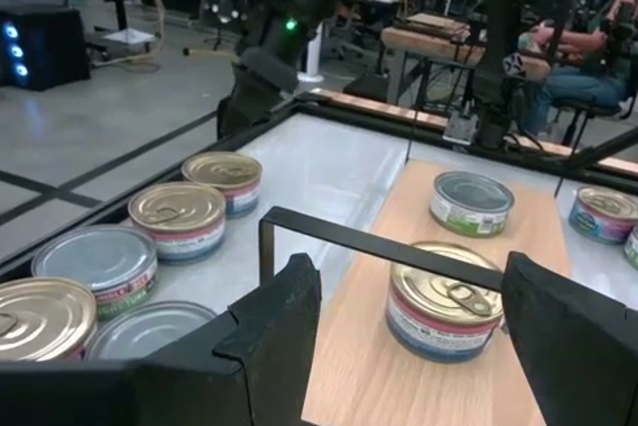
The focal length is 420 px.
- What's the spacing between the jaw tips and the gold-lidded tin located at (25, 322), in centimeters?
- About 29.7cm
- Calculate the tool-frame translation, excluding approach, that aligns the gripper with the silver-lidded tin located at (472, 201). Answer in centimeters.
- 9.5cm to the right, then 9.2cm down
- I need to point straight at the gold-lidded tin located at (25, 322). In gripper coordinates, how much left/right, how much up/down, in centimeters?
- 23.9cm to the left, then 11.2cm down
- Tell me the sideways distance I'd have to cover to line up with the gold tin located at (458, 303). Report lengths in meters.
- 0.049m to the right
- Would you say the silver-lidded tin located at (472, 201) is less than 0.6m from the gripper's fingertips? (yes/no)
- Yes
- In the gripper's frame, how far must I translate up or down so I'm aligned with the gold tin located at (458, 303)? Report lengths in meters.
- 0.105m down
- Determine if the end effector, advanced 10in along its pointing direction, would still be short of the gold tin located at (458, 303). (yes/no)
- No
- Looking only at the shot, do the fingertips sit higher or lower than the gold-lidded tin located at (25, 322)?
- Higher
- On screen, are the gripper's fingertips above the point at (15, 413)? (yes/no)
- Yes
